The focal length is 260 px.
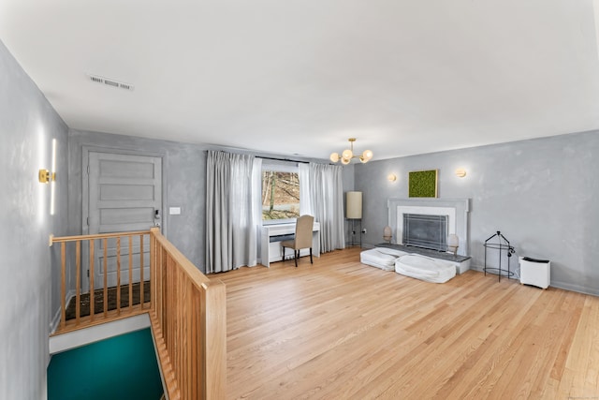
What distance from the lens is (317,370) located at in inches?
81.3

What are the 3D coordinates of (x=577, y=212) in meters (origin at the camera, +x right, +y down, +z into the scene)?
(4.01, 0.18, 3.72)

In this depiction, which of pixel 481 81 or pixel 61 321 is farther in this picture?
pixel 61 321

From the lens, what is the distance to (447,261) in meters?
4.62

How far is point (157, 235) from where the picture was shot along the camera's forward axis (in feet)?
8.64

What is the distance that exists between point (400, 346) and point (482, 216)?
3.52 meters

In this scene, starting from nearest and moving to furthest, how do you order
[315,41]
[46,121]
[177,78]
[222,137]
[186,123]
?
[315,41]
[177,78]
[46,121]
[186,123]
[222,137]

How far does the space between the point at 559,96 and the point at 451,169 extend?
283 centimetres

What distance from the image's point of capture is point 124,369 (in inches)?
115

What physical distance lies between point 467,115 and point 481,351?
7.89ft

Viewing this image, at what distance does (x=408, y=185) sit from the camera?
19.1ft

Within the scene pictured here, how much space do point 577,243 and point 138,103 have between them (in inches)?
234

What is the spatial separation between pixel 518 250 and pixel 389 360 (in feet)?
11.7

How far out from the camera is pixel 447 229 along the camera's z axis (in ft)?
17.1

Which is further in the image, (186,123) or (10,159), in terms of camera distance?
(186,123)

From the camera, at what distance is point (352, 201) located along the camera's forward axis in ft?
21.7

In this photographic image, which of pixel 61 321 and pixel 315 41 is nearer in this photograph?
pixel 315 41

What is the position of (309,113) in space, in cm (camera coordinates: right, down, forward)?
(11, -95, 286)

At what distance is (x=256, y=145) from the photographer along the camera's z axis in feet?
15.1

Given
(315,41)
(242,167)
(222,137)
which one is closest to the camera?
(315,41)

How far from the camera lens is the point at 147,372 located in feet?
9.80

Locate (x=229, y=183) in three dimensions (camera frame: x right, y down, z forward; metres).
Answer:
(-1.29, -0.31, 4.79)

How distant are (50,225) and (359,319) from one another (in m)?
3.37
